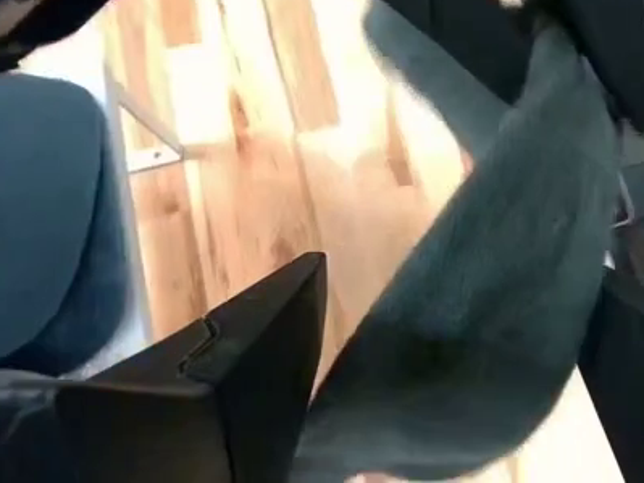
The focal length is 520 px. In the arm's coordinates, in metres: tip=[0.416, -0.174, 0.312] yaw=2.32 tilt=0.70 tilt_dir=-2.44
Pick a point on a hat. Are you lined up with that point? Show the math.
Hat: at (507, 257)
Where the gripper would land if it went straight down: (447, 288)
Offset right in the picture ~ 0.005 m
Offset up in the picture ~ -0.002 m
Picture right, in the arm's axes = (cos(yaw), sin(yaw)) = (cos(2.32), sin(2.32)) = (-0.681, 0.732)
Picture up, in the arm's axes = (-sin(yaw), cos(yaw)) = (-0.732, -0.681)
Move = offset right * picture right + offset up * picture up = 0.005 * (-0.681, 0.732) + (-0.002) * (-0.732, -0.681) = (-0.002, 0.005) m
Goal = tip + move = (0.416, -0.174) + (-0.002, 0.005) = (0.414, -0.169) m
Length of the move = sqrt((-0.002)**2 + 0.005**2) = 0.005 m
Lined up (within 0.02 m)? 0.005 < 0.02, so yes
